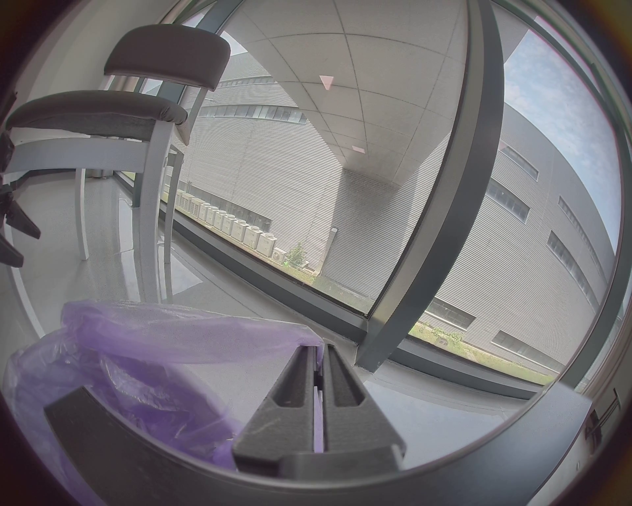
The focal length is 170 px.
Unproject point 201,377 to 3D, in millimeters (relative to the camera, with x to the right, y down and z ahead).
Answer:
(-211, 229, 235)

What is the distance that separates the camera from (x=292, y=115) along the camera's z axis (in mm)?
532

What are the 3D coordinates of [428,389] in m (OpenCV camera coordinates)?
(0.353, 0.427, 0.382)

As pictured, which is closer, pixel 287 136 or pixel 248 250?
pixel 287 136

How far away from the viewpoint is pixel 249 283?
0.599 m

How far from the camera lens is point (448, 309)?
18.24 inches

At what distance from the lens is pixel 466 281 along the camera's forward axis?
42.8 centimetres

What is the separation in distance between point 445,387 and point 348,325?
0.424 m

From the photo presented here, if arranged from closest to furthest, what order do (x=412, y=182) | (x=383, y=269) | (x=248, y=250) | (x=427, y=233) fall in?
(x=427, y=233)
(x=412, y=182)
(x=383, y=269)
(x=248, y=250)

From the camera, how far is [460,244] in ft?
0.948

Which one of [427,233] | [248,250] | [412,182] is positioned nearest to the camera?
[427,233]

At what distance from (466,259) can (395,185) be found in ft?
1.039

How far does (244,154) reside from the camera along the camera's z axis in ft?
1.952

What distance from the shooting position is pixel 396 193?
45.9 centimetres

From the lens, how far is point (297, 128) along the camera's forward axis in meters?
0.508

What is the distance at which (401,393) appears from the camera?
0.362m

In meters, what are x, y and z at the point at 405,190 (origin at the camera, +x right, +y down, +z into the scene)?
(0.264, -0.185, 0.448)

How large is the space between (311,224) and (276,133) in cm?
36.5

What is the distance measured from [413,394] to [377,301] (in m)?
0.311

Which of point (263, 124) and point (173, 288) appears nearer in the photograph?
point (173, 288)

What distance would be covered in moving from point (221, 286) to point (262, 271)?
0.151 metres

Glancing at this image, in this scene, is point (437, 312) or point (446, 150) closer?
point (446, 150)
